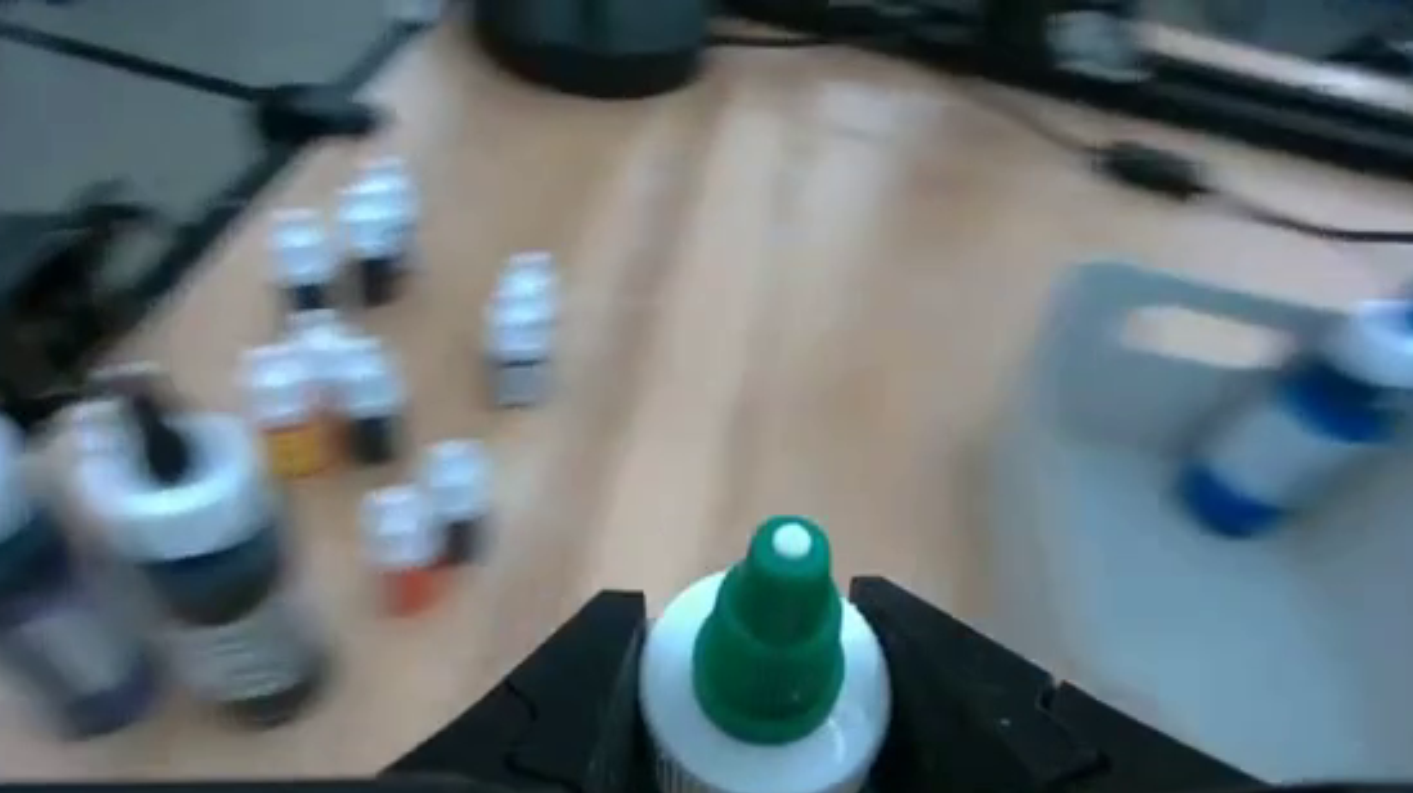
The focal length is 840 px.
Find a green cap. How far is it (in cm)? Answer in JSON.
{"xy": [770, 634], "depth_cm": 7.6}
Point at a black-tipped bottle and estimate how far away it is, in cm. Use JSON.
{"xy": [181, 498], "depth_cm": 16.1}
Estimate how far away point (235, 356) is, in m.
0.310
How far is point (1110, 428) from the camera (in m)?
0.335
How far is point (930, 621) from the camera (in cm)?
9.1
